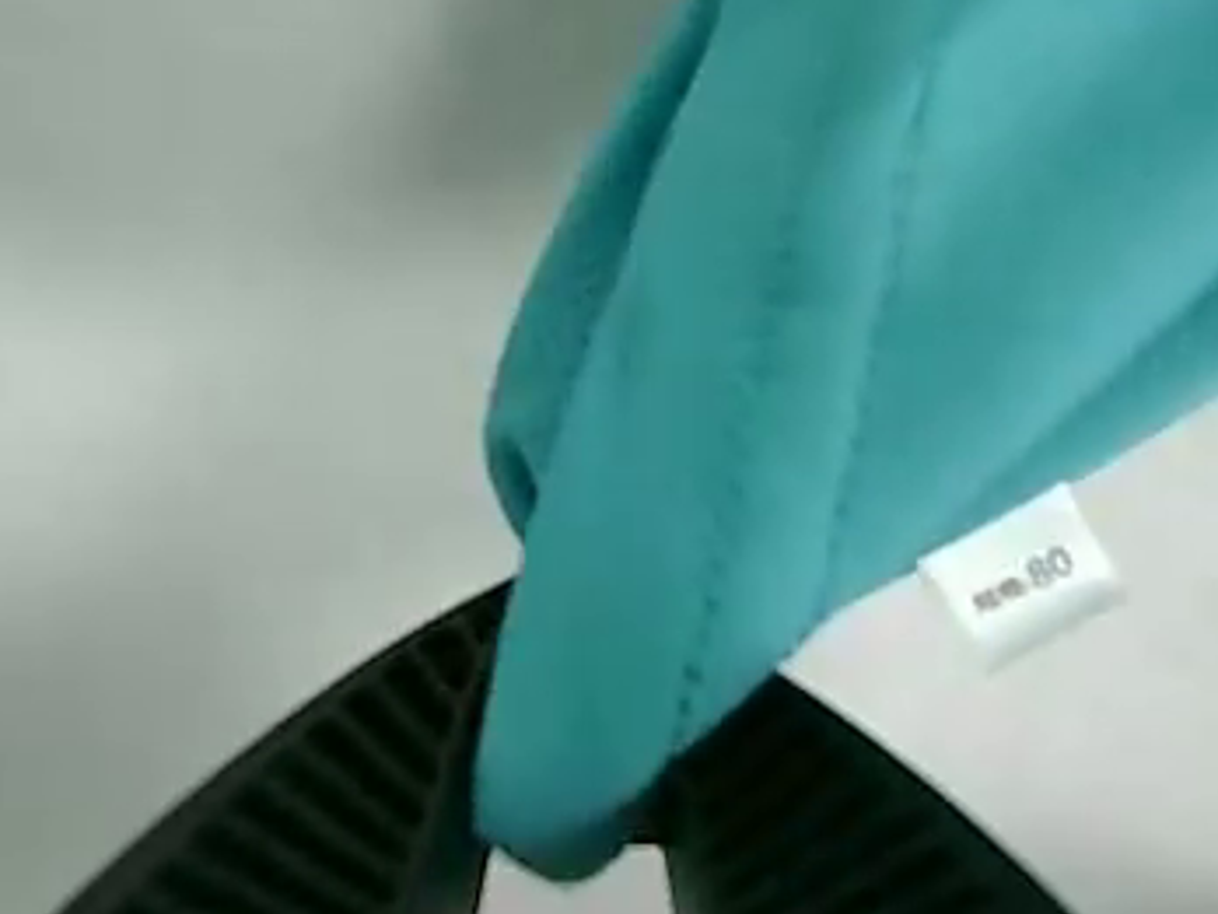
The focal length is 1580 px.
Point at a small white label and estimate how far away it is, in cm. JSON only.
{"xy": [1016, 583], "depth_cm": 19.9}
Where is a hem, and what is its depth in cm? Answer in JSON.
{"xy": [600, 625], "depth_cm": 11.4}
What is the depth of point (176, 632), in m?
0.189
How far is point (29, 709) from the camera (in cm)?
19.2
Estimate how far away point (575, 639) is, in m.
0.114
